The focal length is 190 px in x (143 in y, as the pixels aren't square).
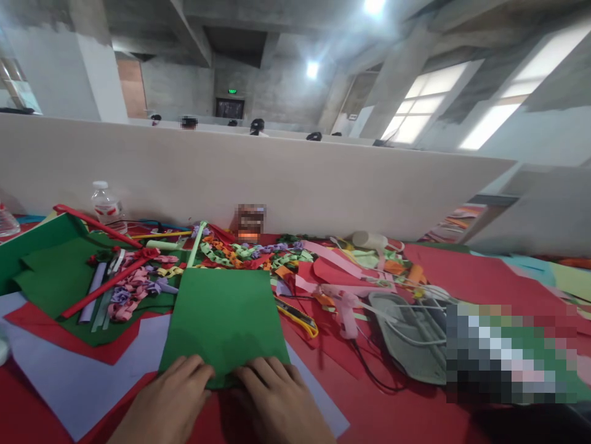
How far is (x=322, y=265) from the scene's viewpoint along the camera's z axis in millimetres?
594

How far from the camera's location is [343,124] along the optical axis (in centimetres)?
560.6

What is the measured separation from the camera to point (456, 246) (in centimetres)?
91.7

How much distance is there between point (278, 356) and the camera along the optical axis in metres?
0.344

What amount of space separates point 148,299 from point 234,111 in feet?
22.278

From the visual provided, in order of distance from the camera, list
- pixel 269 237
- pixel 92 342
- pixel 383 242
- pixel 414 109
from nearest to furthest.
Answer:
pixel 92 342, pixel 269 237, pixel 383 242, pixel 414 109

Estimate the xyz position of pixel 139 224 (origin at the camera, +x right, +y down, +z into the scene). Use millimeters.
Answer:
(-548, 14, 555)

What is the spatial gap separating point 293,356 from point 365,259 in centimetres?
43.9

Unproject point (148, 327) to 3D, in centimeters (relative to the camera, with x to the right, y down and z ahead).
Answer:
(-26.9, 26.3, 29.7)

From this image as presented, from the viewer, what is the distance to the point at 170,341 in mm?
291

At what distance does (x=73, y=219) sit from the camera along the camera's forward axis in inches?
14.05

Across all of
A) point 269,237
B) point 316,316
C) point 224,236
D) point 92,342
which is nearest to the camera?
point 92,342

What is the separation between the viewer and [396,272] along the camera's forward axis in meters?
0.665

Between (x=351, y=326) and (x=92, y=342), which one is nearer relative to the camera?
(x=92, y=342)

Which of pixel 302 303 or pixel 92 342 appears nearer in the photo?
pixel 92 342

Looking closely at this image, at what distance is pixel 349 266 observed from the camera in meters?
0.643

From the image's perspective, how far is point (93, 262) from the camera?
34.2cm

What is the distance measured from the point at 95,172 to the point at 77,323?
23.75 inches

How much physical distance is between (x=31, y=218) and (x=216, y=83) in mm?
5941

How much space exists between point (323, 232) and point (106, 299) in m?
0.677

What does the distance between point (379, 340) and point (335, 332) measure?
8.1cm

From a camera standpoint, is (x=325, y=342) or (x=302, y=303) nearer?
(x=325, y=342)

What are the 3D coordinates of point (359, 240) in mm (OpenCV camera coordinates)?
(196, 85, 762)
